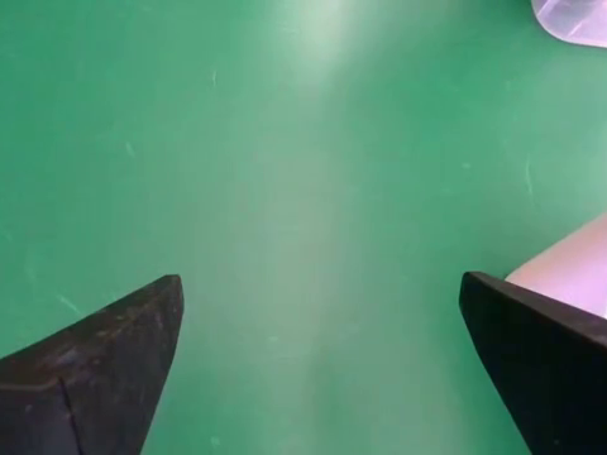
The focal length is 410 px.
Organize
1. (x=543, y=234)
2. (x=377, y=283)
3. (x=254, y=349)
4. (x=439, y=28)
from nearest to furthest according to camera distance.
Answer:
(x=254, y=349) < (x=377, y=283) < (x=543, y=234) < (x=439, y=28)

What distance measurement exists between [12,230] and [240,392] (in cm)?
12.3

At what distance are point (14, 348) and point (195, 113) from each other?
0.137 m

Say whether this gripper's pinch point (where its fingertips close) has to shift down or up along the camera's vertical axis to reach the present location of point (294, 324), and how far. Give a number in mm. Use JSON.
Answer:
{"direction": "down", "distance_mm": 24}

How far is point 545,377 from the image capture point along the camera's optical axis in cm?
8.0

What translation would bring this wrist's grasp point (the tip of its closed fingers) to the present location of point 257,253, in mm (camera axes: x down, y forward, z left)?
(-7, 83, 25)

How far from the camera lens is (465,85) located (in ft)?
0.854

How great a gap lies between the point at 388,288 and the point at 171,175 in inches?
4.65

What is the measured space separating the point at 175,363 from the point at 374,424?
0.283 ft

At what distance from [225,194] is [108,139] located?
0.066 m

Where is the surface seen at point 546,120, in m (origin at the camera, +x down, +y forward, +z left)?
(-0.065, 0.260, -0.147)

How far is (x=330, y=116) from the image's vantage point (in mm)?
232

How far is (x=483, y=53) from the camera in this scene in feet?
0.902

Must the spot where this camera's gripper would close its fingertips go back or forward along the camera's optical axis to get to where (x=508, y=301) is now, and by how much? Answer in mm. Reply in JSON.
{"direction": "back", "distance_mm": 19}

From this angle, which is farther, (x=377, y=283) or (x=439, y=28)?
(x=439, y=28)

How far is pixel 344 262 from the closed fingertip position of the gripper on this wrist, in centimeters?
9.0

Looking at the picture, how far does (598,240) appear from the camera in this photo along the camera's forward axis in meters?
0.147

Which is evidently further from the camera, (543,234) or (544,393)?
(543,234)

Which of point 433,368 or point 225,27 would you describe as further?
point 225,27

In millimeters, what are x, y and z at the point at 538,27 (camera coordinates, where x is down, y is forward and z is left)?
(-138, 295, -161)

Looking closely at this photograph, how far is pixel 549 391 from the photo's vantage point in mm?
80

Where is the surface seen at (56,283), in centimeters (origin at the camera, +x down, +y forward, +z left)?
(2.4, 17.0, 10.6)

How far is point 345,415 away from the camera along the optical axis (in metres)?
0.172

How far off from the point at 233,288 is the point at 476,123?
0.172 m

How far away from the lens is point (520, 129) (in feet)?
0.831

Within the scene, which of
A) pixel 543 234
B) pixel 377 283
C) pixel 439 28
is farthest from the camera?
pixel 439 28

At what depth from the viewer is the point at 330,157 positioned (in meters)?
0.221
